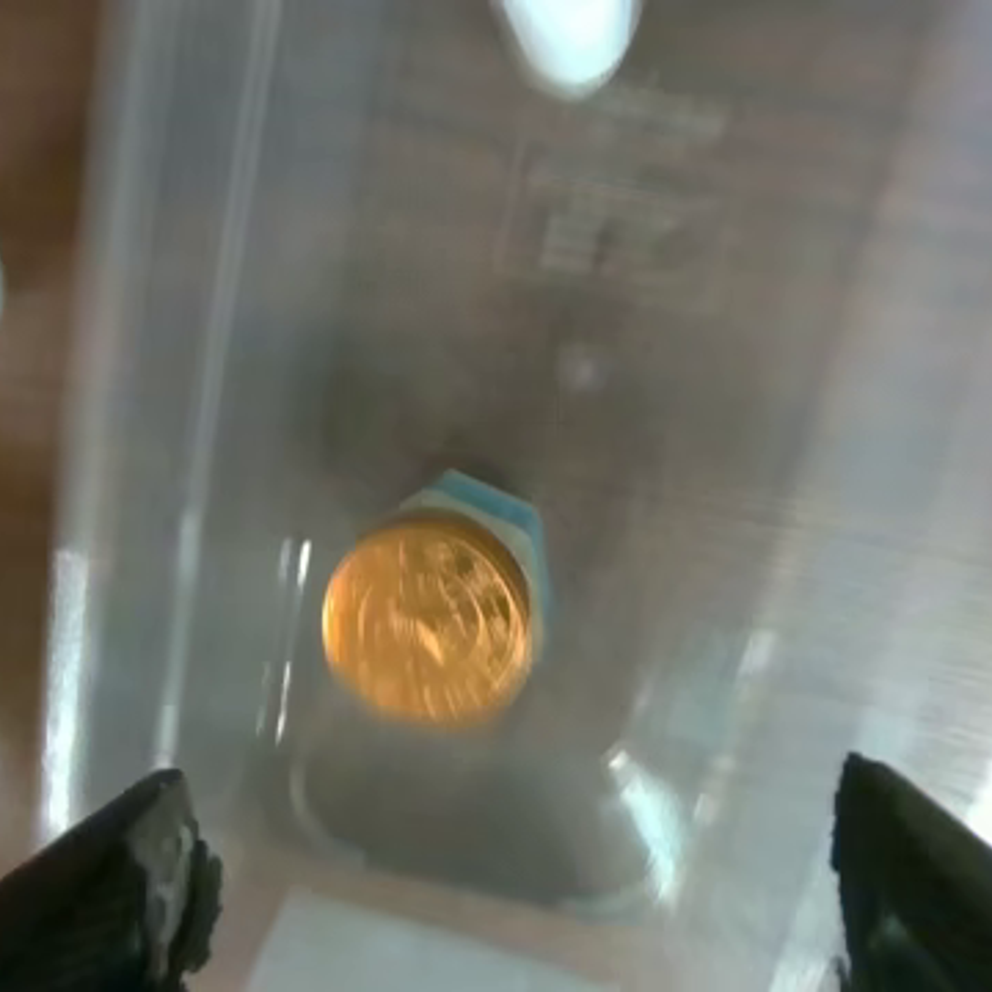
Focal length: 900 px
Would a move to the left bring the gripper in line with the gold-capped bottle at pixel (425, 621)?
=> Yep
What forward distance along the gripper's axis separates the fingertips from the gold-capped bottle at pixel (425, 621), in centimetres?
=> ~6.9 cm
